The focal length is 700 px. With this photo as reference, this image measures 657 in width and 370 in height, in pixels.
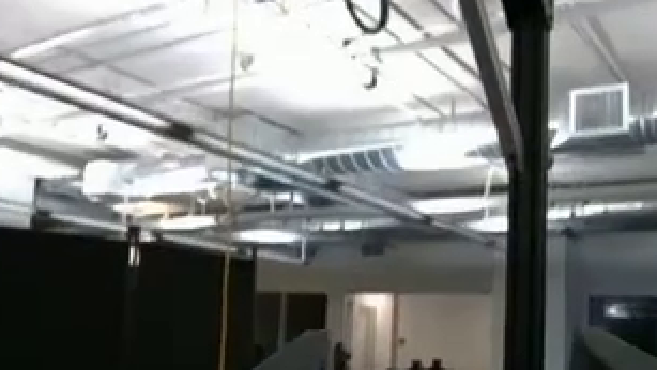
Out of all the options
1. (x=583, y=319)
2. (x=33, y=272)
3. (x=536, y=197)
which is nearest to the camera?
(x=536, y=197)

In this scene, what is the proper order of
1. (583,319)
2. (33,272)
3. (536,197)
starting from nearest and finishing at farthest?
(536,197), (33,272), (583,319)

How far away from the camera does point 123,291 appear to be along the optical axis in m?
2.36

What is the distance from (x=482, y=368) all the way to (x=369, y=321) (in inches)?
34.92

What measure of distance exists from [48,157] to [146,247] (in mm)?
3439

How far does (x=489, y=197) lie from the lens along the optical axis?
5.03m

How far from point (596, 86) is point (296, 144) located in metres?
1.90

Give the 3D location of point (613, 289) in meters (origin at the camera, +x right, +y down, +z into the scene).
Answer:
(2.092, 0.767, 4.881)

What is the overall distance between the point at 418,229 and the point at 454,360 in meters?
1.02

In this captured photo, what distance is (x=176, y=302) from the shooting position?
248.6cm

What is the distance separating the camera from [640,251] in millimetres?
4901

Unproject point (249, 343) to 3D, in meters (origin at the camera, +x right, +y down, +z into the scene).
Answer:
(-0.302, 0.615, 2.669)

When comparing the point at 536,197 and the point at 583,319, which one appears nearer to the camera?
the point at 536,197

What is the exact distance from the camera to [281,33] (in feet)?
11.78

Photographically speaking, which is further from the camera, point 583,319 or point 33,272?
point 583,319

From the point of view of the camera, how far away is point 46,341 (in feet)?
7.19

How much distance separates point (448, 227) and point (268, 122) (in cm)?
155.6

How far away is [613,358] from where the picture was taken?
8.7 centimetres

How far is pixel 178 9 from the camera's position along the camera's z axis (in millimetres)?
3510

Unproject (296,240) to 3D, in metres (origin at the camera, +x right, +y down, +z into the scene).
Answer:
(-0.238, 0.438, 5.383)

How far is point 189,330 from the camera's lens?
250.3cm

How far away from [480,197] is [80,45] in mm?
2888
